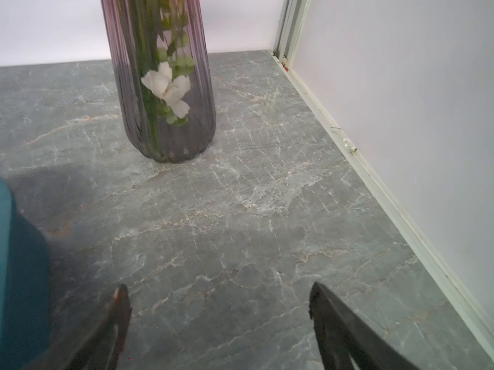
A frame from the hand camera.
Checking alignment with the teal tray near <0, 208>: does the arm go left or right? left
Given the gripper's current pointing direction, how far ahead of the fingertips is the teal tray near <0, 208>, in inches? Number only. 1.3
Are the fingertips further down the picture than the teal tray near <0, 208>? yes
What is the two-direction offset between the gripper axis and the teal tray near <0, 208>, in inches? left 4.8, then up 0.9
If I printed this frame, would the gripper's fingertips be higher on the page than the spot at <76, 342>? yes
